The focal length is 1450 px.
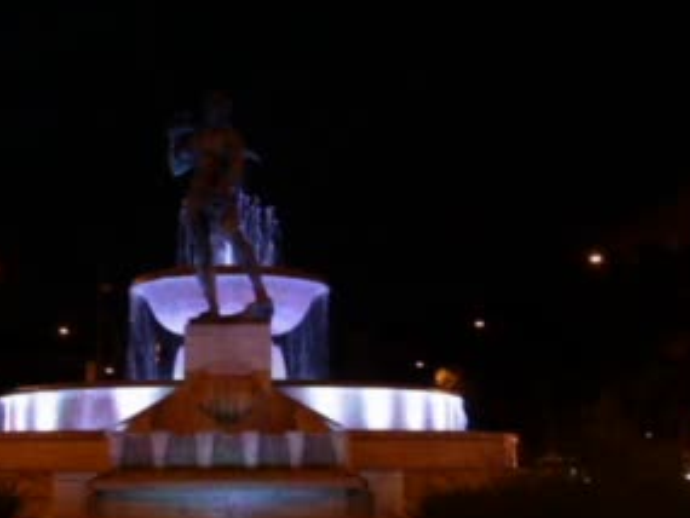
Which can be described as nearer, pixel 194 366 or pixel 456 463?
pixel 456 463

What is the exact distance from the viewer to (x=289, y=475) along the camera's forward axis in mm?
19204

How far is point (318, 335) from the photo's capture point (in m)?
32.0

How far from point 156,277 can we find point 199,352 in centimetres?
325

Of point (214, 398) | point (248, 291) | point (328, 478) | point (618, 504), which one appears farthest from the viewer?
point (248, 291)

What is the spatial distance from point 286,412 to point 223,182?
4.66 metres

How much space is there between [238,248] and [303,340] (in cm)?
765

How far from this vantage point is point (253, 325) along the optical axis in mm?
24881

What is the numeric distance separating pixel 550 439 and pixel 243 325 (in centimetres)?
2906

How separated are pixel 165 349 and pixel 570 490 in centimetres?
2738

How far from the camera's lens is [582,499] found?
7377 millimetres

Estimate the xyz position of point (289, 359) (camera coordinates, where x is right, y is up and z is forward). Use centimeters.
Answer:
(-134, -241, 3463)

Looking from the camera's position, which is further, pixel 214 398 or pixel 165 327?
pixel 165 327

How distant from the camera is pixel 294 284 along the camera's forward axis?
27.4 meters

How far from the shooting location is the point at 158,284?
2733 cm

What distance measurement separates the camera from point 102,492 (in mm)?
19003

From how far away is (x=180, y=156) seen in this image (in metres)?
25.1

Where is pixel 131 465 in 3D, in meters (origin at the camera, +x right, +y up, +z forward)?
(-3.02, -2.93, 20.39)

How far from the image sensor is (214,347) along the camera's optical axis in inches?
966

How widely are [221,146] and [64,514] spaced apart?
309 inches

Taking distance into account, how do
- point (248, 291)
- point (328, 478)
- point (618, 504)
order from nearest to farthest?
point (618, 504) < point (328, 478) < point (248, 291)

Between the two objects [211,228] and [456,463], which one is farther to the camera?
[211,228]

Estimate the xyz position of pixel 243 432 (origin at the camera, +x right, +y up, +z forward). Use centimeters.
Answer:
(-153, -260, 2167)
